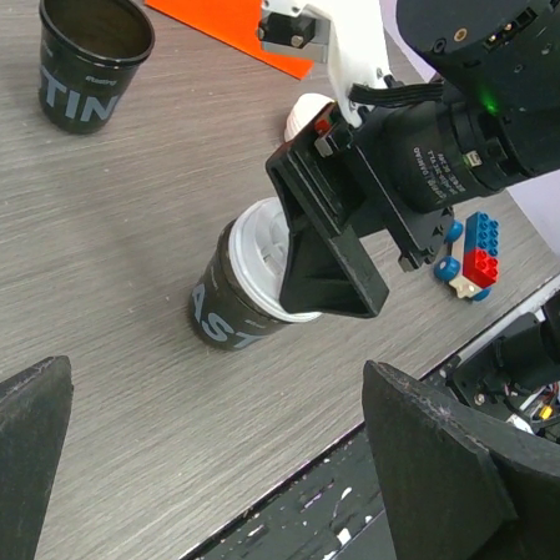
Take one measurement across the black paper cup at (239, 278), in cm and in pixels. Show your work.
True size: about 8.3 cm
Edges: (223, 231), (261, 338)
Apparent size = sqrt((261 - 223)^2 + (338 - 231)^2) = 114 px
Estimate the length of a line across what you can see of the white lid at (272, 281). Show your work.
True size: about 8.1 cm
Edges: (247, 210), (287, 322)
Apparent size = sqrt((287 - 247)^2 + (322 - 210)^2) = 119 px
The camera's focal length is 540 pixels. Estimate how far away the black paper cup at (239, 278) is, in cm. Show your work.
Depth = focal length * true size / apparent size = 540 * 8.3 / 114 = 39.3 cm
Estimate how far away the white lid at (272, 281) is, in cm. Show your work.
Depth = focal length * true size / apparent size = 540 * 8.1 / 119 = 36.8 cm
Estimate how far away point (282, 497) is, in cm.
41.4
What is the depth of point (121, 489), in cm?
36.5
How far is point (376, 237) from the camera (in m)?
0.60
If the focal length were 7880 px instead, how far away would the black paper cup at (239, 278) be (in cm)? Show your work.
Depth = focal length * true size / apparent size = 7880 * 8.3 / 114 = 573.7 cm
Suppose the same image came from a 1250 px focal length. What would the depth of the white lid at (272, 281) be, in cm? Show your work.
Depth = focal length * true size / apparent size = 1250 * 8.1 / 119 = 85.1 cm
